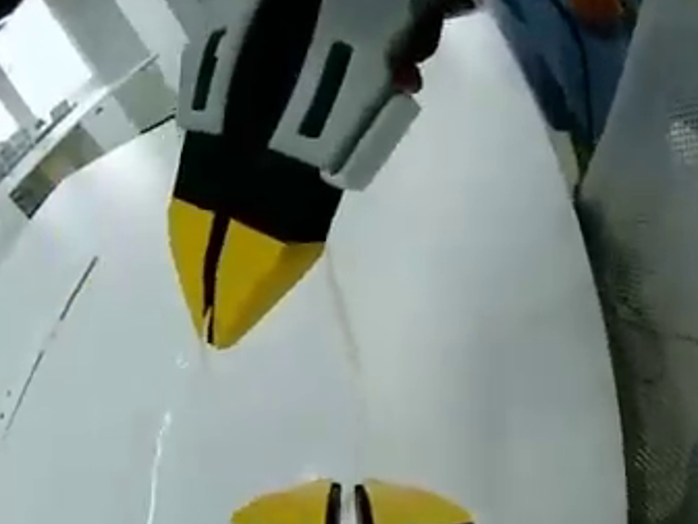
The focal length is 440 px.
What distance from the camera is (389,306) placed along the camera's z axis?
295 millimetres

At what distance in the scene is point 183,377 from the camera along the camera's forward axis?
327 millimetres

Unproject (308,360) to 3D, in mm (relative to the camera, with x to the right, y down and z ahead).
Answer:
(-27, 66, 291)

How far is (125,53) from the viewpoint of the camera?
388.0cm

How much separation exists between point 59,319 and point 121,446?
308 millimetres

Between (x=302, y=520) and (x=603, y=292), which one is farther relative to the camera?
(x=603, y=292)

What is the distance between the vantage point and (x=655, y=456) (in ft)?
0.52

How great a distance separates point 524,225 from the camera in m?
0.30

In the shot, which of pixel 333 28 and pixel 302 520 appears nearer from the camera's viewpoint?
pixel 302 520

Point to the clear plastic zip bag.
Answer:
(335,377)

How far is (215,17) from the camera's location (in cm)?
13.0

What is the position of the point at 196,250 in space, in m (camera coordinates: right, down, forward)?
(-0.054, -0.004, 0.149)

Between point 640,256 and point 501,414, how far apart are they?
0.391 ft

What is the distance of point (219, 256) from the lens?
6.00 inches

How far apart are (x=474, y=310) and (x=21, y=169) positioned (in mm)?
3516

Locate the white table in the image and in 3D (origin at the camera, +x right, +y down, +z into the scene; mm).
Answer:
(19,506), at (-322, 233, 291)

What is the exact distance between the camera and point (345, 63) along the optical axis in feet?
0.39

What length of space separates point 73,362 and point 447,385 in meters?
0.41

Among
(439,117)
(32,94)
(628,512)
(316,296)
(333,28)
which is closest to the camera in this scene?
(333,28)
